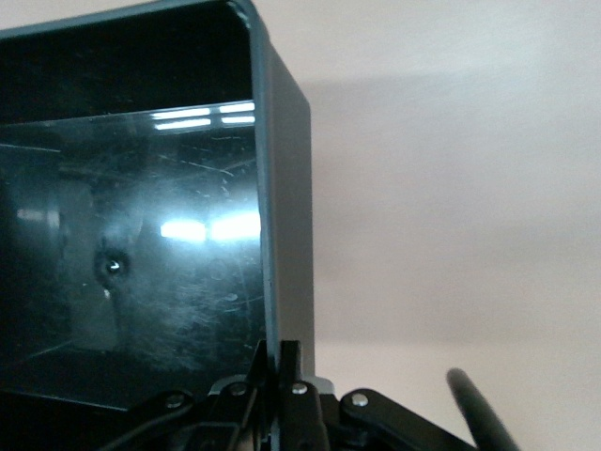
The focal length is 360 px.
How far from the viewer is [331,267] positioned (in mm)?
362

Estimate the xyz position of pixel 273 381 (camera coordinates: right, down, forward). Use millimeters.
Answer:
(-11, 57, 135)

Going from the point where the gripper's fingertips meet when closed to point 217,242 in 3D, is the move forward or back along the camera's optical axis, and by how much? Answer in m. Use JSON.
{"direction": "forward", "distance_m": 0.062}

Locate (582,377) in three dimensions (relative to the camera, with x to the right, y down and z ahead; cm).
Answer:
(28.9, 15.5, 37.2)

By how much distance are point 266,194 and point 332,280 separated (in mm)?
259

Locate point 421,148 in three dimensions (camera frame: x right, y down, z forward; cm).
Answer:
(10.5, -7.0, 32.3)

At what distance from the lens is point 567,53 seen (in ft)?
0.957

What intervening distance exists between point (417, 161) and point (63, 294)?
301 millimetres

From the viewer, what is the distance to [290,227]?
14.4cm

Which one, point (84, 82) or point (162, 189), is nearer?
point (84, 82)

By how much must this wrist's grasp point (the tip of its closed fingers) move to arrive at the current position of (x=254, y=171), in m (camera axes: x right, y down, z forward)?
(-0.018, -0.093, 0.051)

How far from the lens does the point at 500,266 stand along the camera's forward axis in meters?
0.347

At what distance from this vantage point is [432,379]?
0.388 metres

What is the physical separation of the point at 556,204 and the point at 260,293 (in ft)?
0.924

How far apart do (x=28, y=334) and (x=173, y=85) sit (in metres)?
0.221

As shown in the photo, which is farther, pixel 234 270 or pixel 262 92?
pixel 234 270

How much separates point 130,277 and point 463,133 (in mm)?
290

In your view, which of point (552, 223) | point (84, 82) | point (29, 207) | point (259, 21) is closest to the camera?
point (259, 21)

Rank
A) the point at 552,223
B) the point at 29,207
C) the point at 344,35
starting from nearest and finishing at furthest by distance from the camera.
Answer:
the point at 29,207 < the point at 344,35 < the point at 552,223

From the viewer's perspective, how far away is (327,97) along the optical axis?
0.318m

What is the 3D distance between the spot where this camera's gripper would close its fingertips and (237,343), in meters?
0.076

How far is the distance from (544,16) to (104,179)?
0.352 meters

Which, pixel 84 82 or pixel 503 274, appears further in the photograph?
pixel 503 274

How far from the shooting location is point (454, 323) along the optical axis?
0.368 meters

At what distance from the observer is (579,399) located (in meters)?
0.379

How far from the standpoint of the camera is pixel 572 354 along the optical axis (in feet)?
1.200

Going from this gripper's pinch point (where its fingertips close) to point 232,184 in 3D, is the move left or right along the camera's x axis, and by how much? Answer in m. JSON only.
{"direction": "left", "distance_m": 0.031}
